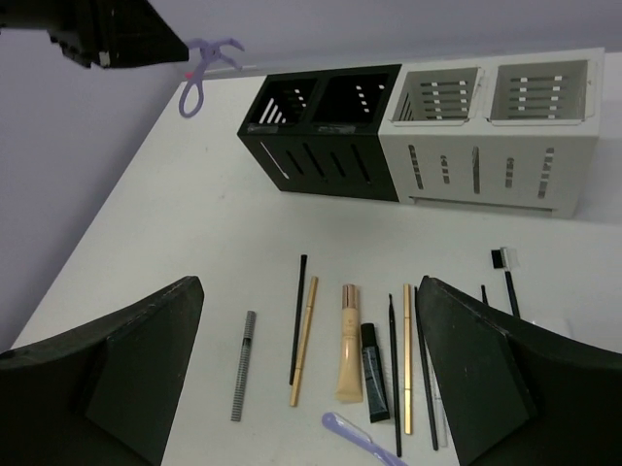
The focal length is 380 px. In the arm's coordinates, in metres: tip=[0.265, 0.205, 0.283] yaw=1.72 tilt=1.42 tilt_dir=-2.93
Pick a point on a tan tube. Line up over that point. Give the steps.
Tan tube: pixel (348, 385)
Spot straight below the gripper: (418, 395)
Error right in the image ~ -0.067 m
Error up in the image ~ 0.011 m
Image right, in the arm's axes = (cos(yaw), sin(yaw)) = (cos(1.72), sin(1.72)) = (-0.149, 0.989)
Image up, in the arm's axes = (-sin(yaw), cos(yaw)) = (-0.989, -0.149)
Move = error right * image right + error up * image up = -0.067 * (-0.149, 0.989) + 0.011 * (-0.989, -0.149) = (-0.001, -0.068) m
New position = tip + move = (0.265, 0.205) + (-0.001, -0.068) = (0.264, 0.137) m
Distance to move = sqrt((-0.001)**2 + (-0.068)**2) = 0.068 m
Lined up to begin with (within 0.02 m)? 0.068 >= 0.02, so no
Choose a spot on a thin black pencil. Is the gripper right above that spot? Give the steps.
Thin black pencil: pixel (303, 257)
Spot straight below the gripper: (418, 395)
Error right in the image ~ -0.122 m
Error up in the image ~ 0.176 m
Image right, in the arm's axes = (cos(yaw), sin(yaw)) = (cos(1.72), sin(1.72)) = (-0.149, 0.989)
Image up, in the arm's axes = (-sin(yaw), cos(yaw)) = (-0.989, -0.149)
Move = error right * image right + error up * image up = -0.122 * (-0.149, 0.989) + 0.176 * (-0.989, -0.149) = (-0.156, -0.147) m
New position = tip + move = (0.265, 0.205) + (-0.156, -0.147) = (0.109, 0.058) m
Distance to move = sqrt((-0.156)**2 + (-0.147)**2) = 0.214 m
Lined up (within 0.02 m)? 0.214 >= 0.02, so no
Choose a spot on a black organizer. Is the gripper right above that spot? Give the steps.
Black organizer: pixel (312, 123)
Spot straight below the gripper: (418, 395)
Error right in the image ~ -0.060 m
Error up in the image ~ 0.274 m
Image right, in the arm's axes = (cos(yaw), sin(yaw)) = (cos(1.72), sin(1.72)) = (-0.149, 0.989)
Image up, in the arm's axes = (-sin(yaw), cos(yaw)) = (-0.989, -0.149)
Move = error right * image right + error up * image up = -0.060 * (-0.149, 0.989) + 0.274 * (-0.989, -0.149) = (-0.262, -0.100) m
New position = tip + move = (0.265, 0.205) + (-0.262, -0.100) = (0.003, 0.105) m
Distance to move = sqrt((-0.262)**2 + (-0.100)**2) = 0.280 m
Lined up (within 0.02 m)? 0.280 >= 0.02, so no
